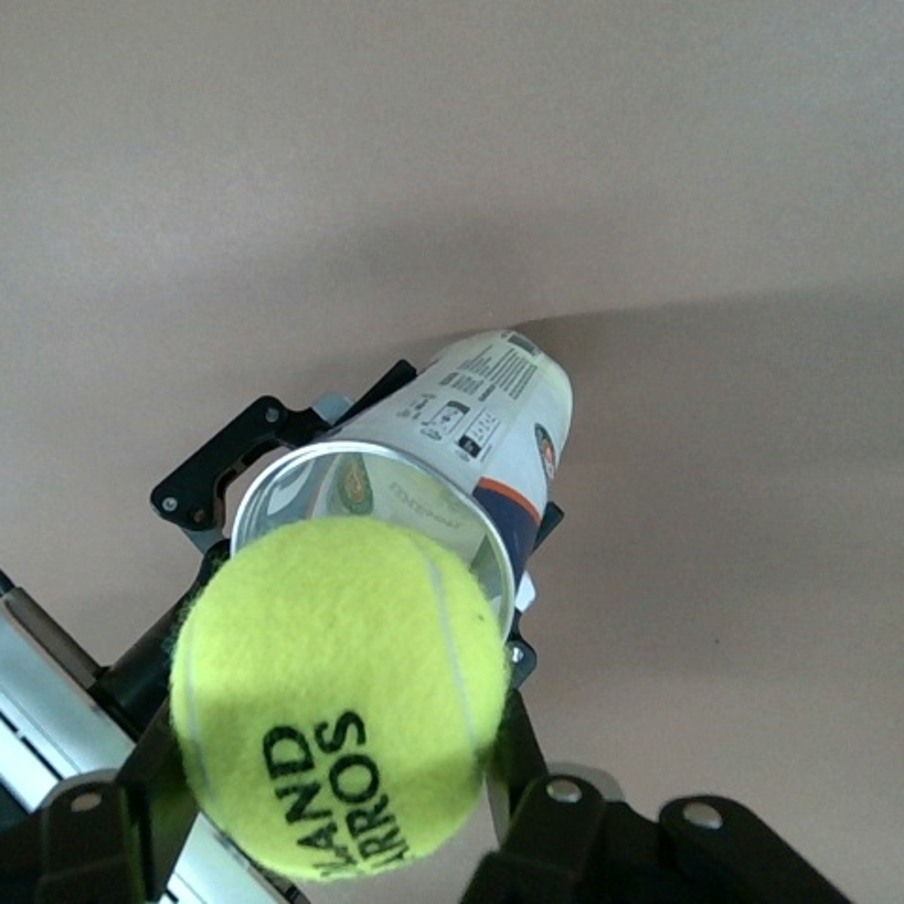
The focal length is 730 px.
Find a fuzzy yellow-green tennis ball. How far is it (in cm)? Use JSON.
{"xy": [339, 677], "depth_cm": 11.7}
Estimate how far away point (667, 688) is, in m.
0.41
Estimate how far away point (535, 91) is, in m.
0.31
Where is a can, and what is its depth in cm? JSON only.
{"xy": [452, 460], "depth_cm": 17.0}
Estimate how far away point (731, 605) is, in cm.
37.6
